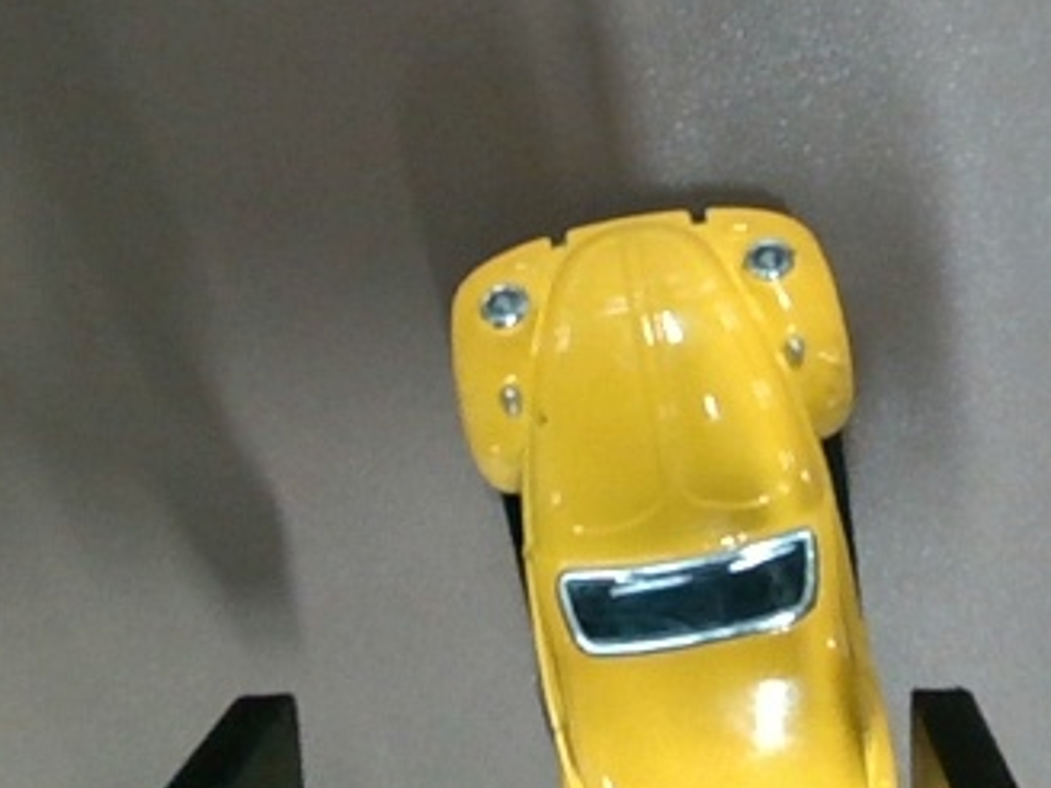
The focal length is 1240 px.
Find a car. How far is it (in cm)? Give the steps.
Position in the image: (652, 363)
Endpoints: (527, 596), (849, 542)
Span in the image = sqrt((849 - 527)^2 + (596 - 542)^2) = 326 px
Physical span: about 3.9 cm
Distance from the camera = focal length * physical span / span in the image = 1240 * 3.9 / 326 = 14.8 cm
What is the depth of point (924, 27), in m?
0.151
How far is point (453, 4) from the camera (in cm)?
14.5
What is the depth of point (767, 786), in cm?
14.7
